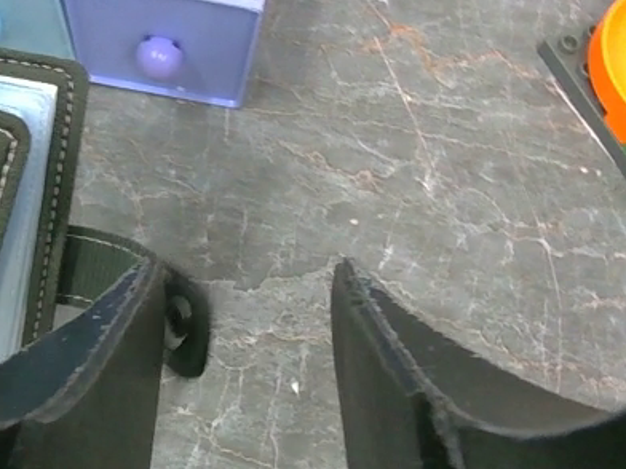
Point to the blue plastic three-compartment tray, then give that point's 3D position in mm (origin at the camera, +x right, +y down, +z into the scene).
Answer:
(213, 40), at (-39, -76, 264)

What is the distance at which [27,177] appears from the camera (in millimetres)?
149

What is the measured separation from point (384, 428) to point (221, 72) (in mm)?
225

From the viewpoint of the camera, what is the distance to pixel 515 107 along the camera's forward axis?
1.106 ft

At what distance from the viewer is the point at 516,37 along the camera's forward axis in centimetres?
35.1

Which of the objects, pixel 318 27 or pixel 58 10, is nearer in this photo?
pixel 58 10

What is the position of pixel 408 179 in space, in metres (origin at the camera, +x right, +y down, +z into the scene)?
(0.042, -0.025, 0.315)

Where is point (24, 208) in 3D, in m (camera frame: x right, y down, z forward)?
(-0.065, -0.006, 0.150)

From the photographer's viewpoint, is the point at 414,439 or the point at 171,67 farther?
the point at 171,67

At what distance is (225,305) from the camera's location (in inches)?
11.14

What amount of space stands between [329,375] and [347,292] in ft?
0.536

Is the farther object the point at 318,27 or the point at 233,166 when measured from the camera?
the point at 318,27

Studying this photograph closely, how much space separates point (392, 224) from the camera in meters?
0.307

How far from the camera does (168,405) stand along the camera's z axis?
0.876 feet

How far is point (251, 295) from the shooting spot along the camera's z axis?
286 mm

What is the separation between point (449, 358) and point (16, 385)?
0.179 feet

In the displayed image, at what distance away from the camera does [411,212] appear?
1.018 feet

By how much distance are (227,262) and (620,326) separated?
0.171m
